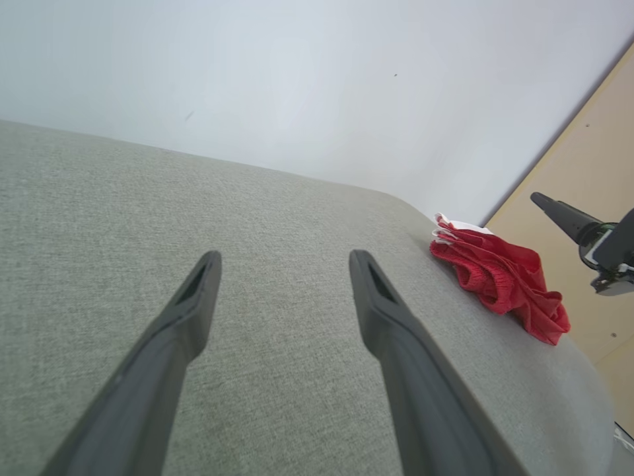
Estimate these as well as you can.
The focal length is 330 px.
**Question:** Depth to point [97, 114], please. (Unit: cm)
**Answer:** 40.4 cm.

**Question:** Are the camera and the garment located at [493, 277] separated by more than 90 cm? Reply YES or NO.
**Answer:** NO.

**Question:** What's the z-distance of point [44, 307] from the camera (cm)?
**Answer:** The depth is 12.4 cm.

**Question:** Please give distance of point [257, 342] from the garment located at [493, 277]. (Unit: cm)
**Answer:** Estimated: 30.0 cm.

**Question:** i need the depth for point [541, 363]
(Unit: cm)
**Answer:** About 35.8 cm from the camera.

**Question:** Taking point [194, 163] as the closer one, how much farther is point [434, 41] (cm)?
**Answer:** About 33.5 cm further away.

